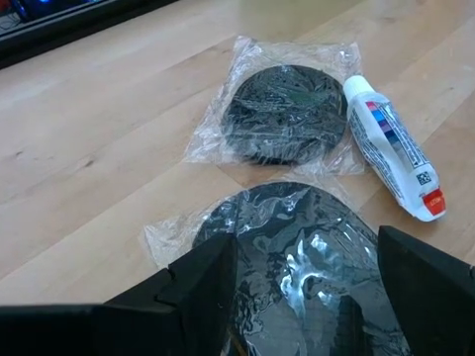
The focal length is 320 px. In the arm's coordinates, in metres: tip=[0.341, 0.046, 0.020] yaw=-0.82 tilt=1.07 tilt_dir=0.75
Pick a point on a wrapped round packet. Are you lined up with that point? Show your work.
Wrapped round packet: at (297, 258)
Spot straight below the gripper: (302, 264)
Error right in the image ≈ -0.002 m
Error up in the image ≈ 0.003 m
Image right, in the arm's axes = (cos(yaw), sin(yaw)) = (cos(-0.82), sin(-0.82)) = (0.682, -0.731)
Image up, in the arm's axes = (-sin(yaw), cos(yaw)) = (0.731, 0.682)
Move = error right × image right + error up × image up = -0.002 × (0.682, -0.731) + 0.003 × (0.731, 0.682) = (0.001, 0.004) m
Target = tip + move = (0.341, 0.046) + (0.001, 0.004) = (0.342, 0.050) m
Distance to move = √(0.001² + 0.004²) = 0.004 m
Lined up (within 0.02 m)? 0.004 < 0.02, so yes
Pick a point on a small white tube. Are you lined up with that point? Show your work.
Small white tube: at (391, 148)
Spot straight below the gripper: (302, 264)
Error right in the image ≈ 0.042 m
Error up in the image ≈ 0.050 m
Image right, in the arm's axes = (cos(yaw), sin(yaw)) = (cos(-0.82), sin(-0.82)) = (0.682, -0.731)
Image up, in the arm's axes = (-sin(yaw), cos(yaw)) = (0.731, 0.682)
Move = error right × image right + error up × image up = 0.042 × (0.682, -0.731) + 0.050 × (0.731, 0.682) = (0.065, 0.003) m
Target = tip + move = (0.341, 0.046) + (0.065, 0.003) = (0.406, 0.049) m
Distance to move = √(0.065² + 0.003²) = 0.065 m
Lined up (within 0.02 m)? 0.065 ≥ 0.02, so no
